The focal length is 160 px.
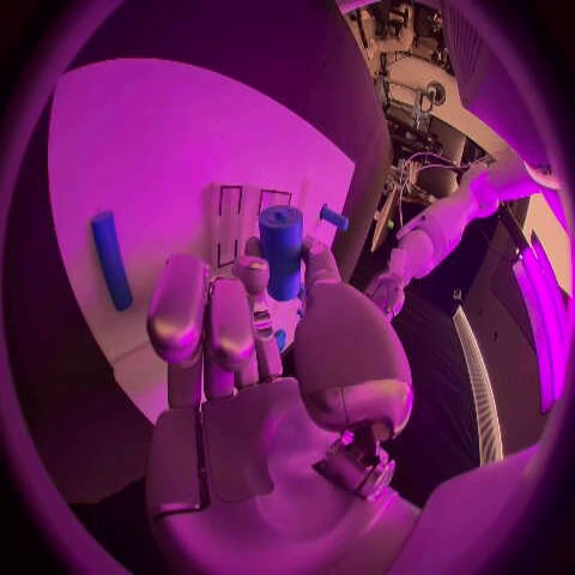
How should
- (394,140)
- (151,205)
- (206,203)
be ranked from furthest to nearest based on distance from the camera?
(394,140) > (206,203) > (151,205)

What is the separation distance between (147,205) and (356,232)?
1.727 feet

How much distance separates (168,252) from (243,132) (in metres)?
0.096

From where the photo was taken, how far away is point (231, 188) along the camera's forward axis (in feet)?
0.361

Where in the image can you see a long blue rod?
(109,259)

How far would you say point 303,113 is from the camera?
13.6cm

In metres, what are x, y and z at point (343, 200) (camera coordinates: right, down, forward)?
(0.120, -0.139, 0.294)

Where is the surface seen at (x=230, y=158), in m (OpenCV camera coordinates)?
(-0.042, -0.082, 0.109)

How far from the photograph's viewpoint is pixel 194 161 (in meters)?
0.090

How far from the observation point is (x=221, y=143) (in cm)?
9.7

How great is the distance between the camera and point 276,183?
155 mm

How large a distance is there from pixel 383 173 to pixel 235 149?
0.606 meters

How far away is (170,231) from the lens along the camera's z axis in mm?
99

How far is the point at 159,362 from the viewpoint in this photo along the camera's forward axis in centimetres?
13.2

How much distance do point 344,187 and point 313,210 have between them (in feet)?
0.365

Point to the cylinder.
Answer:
[283, 248]

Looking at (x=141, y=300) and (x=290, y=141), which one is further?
(x=290, y=141)

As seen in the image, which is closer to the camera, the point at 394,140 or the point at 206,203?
the point at 206,203

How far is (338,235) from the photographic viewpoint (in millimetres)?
358
